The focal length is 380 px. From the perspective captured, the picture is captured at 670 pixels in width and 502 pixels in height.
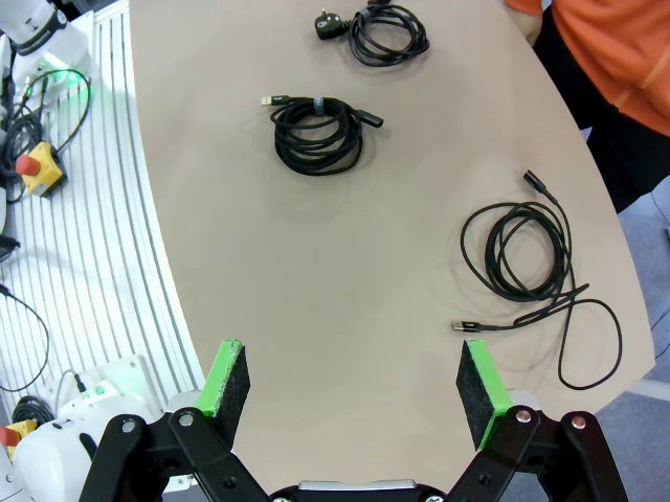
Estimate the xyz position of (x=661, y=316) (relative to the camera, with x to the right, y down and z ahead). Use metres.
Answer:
(1.486, 0.261, 1.273)

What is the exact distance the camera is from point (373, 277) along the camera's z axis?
432 millimetres

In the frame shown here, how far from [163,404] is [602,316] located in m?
0.670

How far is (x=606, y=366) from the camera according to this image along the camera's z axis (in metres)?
0.416

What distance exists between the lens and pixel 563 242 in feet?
1.407

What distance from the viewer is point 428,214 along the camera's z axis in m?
0.443

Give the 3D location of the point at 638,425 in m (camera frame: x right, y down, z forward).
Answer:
(1.386, 0.759, 1.229)

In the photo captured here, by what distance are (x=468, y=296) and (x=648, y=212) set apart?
1.616 metres

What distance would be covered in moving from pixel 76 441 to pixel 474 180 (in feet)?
1.957

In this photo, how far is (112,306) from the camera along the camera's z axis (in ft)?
1.878

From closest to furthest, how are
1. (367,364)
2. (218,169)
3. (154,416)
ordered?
(367,364) < (218,169) < (154,416)

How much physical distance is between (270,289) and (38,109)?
0.711 m

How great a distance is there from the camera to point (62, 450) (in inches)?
12.81

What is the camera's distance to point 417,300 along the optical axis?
1.407ft

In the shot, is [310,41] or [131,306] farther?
[131,306]

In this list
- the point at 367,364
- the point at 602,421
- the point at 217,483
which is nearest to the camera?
the point at 217,483

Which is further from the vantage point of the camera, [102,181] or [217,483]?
[102,181]

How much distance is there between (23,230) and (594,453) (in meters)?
0.886

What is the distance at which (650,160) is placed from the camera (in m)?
0.524

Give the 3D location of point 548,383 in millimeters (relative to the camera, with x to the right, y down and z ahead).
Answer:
(268, 156, 414)

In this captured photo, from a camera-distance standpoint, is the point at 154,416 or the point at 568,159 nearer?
the point at 568,159

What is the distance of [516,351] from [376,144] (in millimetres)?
306

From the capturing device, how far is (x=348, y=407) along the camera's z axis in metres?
0.412
